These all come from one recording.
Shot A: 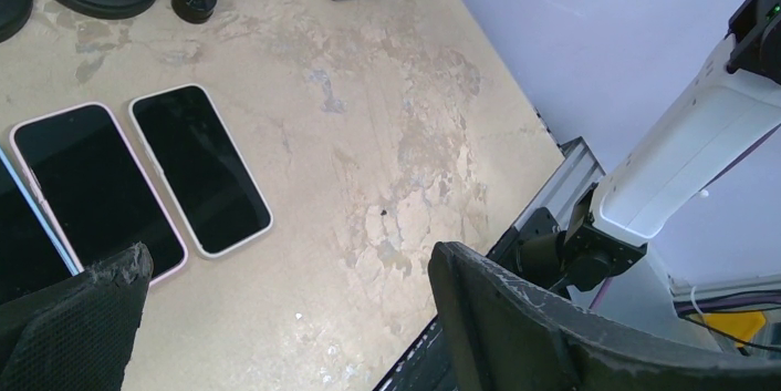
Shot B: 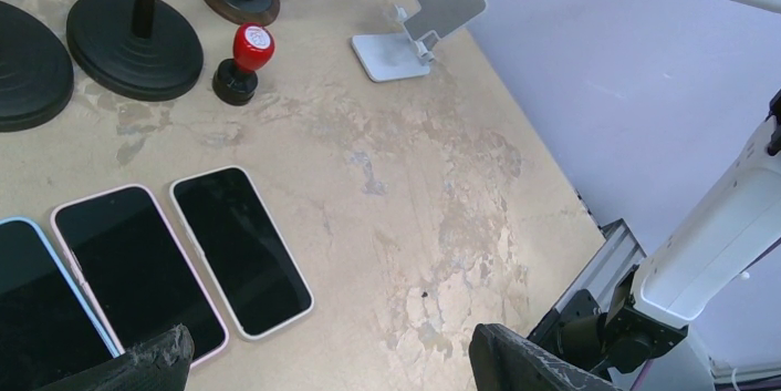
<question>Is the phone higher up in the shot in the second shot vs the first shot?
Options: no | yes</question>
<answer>no</answer>
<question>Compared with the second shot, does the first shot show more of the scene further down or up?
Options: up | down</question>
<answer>down</answer>
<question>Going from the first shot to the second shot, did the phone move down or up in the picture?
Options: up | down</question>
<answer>down</answer>
